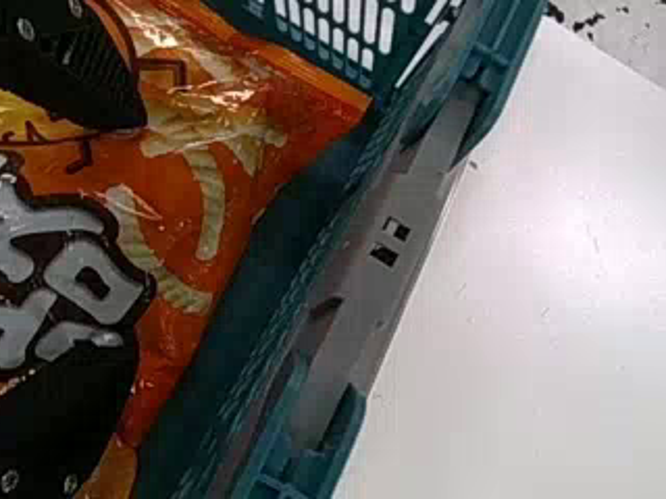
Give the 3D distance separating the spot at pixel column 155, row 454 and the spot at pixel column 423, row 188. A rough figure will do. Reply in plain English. Around 0.16m, point to point.
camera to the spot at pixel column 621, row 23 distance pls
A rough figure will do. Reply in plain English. Estimated at 1.49m.
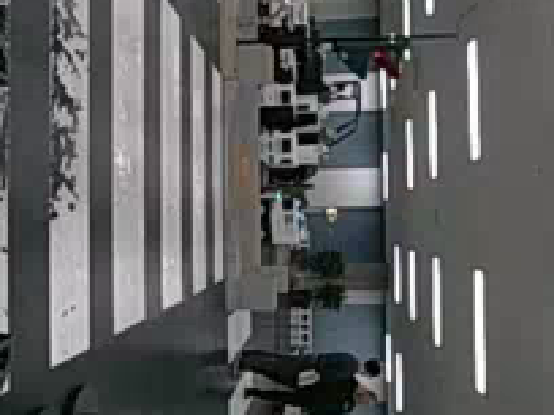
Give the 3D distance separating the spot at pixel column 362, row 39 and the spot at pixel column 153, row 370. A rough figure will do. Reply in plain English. Around 4.22m, point to point.
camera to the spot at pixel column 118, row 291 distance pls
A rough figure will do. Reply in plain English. Estimated at 3.13m.
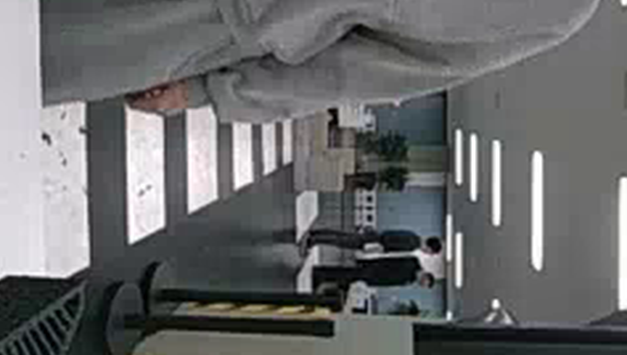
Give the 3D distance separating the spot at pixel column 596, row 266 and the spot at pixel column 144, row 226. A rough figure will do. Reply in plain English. Around 3.57m, point to point.
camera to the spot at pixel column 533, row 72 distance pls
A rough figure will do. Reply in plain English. Estimated at 6.29m.
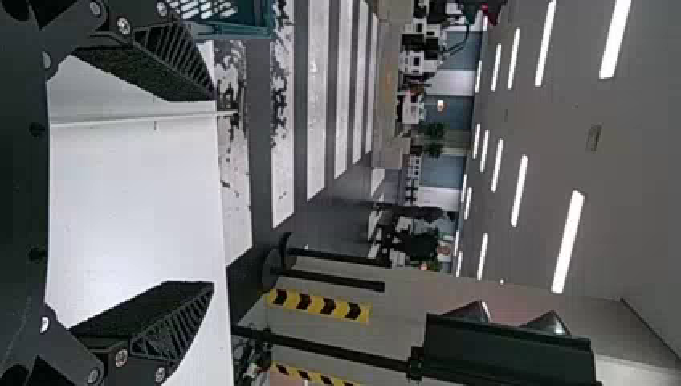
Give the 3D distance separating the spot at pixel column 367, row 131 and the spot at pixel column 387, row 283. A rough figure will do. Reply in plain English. Around 3.44m, point to point.
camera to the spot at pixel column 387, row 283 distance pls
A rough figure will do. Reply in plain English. Estimated at 2.86m.
